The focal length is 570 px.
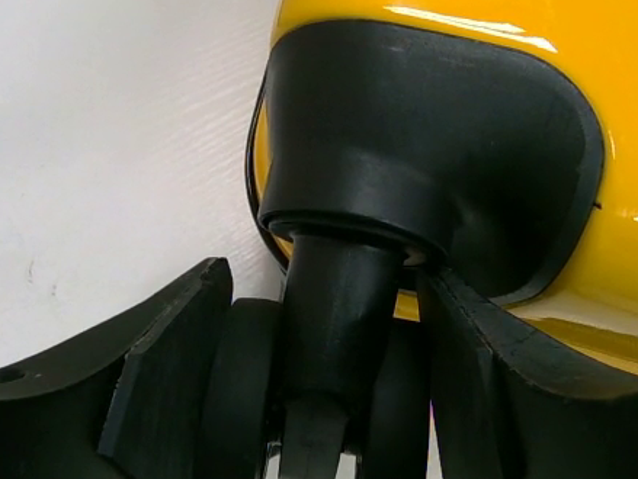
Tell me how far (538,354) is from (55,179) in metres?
0.31

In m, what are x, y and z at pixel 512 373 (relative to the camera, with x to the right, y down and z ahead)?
(0.024, 0.017, 0.071)

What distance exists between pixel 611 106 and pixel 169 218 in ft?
0.84

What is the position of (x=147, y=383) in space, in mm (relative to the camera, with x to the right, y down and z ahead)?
(-27, 23, 90)

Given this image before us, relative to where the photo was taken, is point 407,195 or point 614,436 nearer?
point 614,436

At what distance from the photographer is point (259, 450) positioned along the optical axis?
11.7 cm

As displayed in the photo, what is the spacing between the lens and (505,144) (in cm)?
11.7

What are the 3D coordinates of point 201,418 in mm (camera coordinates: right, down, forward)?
(-25, 38, 121)

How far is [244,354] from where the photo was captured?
0.12 m

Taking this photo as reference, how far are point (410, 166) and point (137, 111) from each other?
0.27 metres

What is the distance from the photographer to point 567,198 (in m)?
0.12

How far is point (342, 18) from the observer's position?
11.8 cm

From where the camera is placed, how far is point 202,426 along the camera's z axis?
0.12 meters

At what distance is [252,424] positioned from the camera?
11.6 centimetres

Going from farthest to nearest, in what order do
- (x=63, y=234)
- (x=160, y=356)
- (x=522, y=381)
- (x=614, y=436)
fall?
(x=63, y=234) > (x=160, y=356) > (x=522, y=381) > (x=614, y=436)

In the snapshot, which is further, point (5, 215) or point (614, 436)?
point (5, 215)

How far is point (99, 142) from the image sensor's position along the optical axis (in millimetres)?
335

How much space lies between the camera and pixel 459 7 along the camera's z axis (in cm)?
11.5

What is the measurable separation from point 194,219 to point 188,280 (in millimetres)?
207

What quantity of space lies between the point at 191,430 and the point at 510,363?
2.69 inches

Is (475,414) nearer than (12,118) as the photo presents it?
Yes

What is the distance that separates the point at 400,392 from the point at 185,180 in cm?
24.0

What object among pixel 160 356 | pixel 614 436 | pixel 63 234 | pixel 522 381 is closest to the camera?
pixel 614 436
